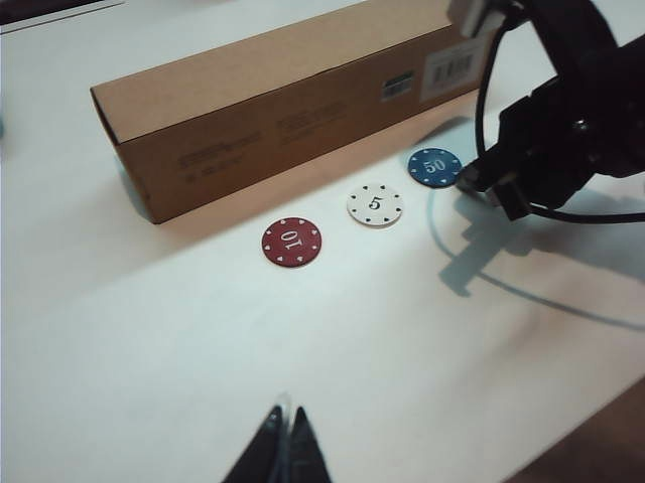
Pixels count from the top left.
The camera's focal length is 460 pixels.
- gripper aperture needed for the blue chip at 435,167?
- about 3.6 centimeters
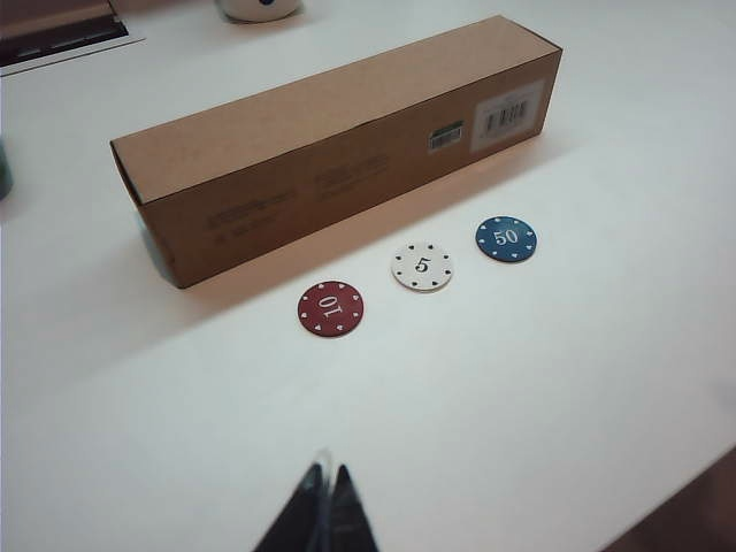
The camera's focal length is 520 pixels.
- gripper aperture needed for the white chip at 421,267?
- about 3.7 centimeters
